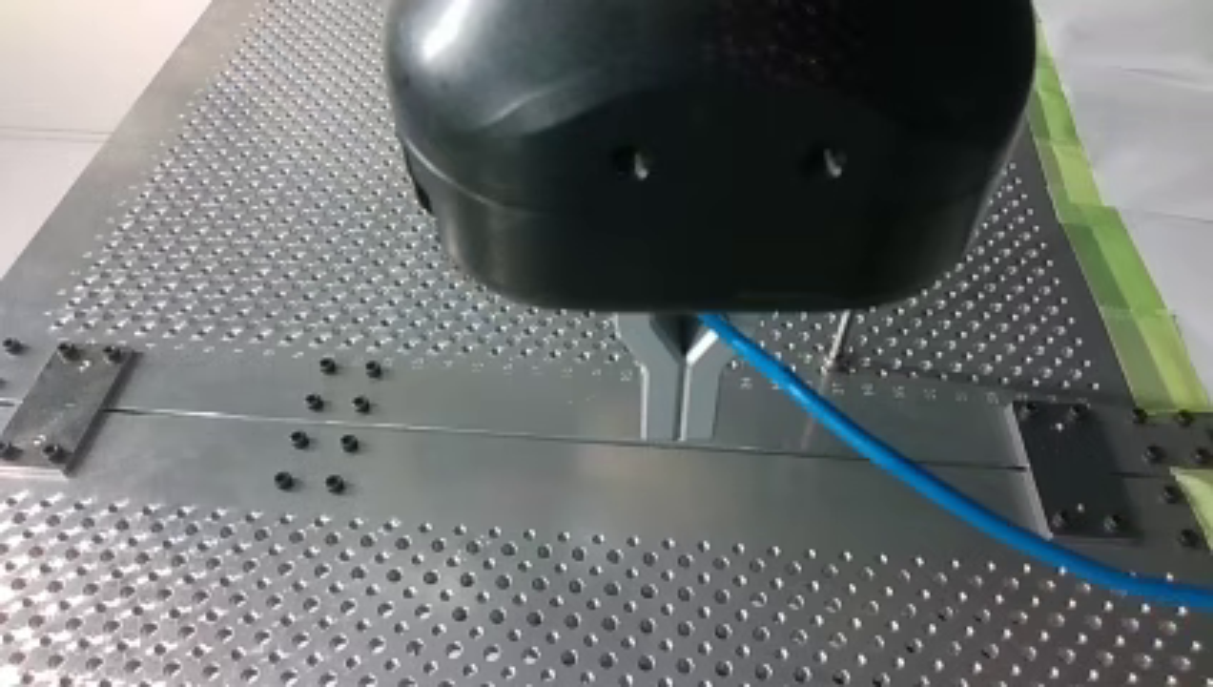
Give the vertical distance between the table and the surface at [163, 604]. Its height is 0.0cm.
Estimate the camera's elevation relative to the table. It's 43.8cm up.
